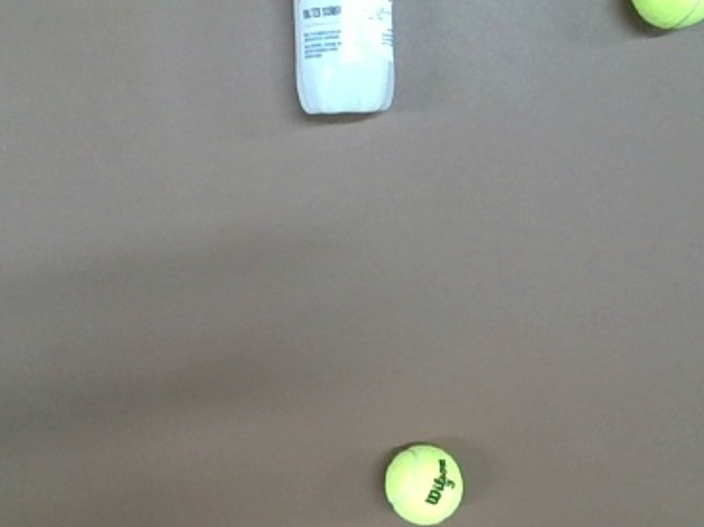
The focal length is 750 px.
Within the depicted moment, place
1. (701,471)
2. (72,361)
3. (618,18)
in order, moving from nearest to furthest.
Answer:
1. (618,18)
2. (72,361)
3. (701,471)

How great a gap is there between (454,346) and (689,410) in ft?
0.74

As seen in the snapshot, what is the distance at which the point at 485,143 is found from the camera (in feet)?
2.04

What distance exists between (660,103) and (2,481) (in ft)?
2.18

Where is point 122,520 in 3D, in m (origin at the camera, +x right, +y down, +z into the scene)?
(-0.215, 0.240, 0.679)

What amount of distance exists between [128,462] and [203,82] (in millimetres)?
344

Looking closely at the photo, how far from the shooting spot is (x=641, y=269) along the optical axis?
2.129 ft

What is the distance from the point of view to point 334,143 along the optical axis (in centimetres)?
61.9

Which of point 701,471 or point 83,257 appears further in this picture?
point 701,471

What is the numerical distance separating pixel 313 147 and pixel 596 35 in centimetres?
24.3

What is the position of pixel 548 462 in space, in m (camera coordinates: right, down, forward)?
(0.181, 0.184, 0.683)

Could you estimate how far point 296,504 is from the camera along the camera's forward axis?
683mm

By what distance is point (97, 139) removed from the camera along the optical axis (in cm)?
61.0

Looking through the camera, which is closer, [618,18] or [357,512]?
[618,18]

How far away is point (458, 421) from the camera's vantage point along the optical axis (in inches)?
26.45

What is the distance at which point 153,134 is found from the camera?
61.1cm

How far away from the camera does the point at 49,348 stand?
0.64 m

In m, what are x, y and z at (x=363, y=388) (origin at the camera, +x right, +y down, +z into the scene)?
(0.010, 0.112, 0.662)

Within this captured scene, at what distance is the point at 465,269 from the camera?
0.64m

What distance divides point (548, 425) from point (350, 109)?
33.7cm

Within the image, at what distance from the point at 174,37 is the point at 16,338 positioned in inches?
11.46

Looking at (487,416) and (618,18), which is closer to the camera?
(618,18)

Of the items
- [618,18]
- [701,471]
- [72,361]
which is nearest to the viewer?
[618,18]
